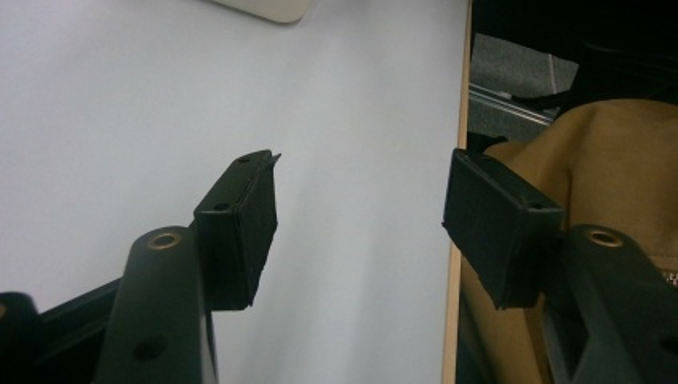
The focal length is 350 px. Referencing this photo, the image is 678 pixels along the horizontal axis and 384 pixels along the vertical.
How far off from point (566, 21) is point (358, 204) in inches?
13.86

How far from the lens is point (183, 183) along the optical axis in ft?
0.728

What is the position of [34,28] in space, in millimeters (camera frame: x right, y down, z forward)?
(-232, -125, 263)

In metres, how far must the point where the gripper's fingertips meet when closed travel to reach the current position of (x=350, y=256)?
0.120

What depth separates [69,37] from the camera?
265mm

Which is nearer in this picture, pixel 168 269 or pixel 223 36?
pixel 168 269

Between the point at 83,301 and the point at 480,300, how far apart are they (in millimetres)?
244

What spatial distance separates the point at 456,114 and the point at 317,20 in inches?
6.31

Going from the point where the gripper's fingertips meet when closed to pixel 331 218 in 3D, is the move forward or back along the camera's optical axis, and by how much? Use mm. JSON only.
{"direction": "forward", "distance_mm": 122}

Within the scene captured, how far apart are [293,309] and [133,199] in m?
0.118

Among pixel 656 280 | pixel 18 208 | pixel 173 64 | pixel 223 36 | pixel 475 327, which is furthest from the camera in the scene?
pixel 223 36

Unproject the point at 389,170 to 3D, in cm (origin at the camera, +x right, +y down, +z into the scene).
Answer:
(3.7, -1.6, 25.8)

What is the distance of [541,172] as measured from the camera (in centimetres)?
30.0

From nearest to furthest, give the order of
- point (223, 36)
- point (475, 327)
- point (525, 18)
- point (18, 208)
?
point (18, 208)
point (475, 327)
point (223, 36)
point (525, 18)

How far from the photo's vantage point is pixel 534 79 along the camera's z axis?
4.485 feet

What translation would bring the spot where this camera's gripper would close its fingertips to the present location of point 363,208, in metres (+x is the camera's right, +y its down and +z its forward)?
(0.012, 0.016, 0.130)

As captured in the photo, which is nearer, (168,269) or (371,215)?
(168,269)

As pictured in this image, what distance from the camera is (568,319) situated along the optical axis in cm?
6.9

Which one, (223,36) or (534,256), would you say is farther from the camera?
(223,36)

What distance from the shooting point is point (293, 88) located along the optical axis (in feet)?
0.925

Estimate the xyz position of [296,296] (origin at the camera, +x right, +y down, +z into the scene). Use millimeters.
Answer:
(-24, 60, 200)

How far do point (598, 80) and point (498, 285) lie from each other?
1.369 feet

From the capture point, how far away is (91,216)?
0.201 meters

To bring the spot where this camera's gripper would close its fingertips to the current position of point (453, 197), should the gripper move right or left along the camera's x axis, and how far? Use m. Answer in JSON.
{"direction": "right", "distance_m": 0.030}

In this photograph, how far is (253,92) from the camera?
0.272m

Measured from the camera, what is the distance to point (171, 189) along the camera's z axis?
21.9cm

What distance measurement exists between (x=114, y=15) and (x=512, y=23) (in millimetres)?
425
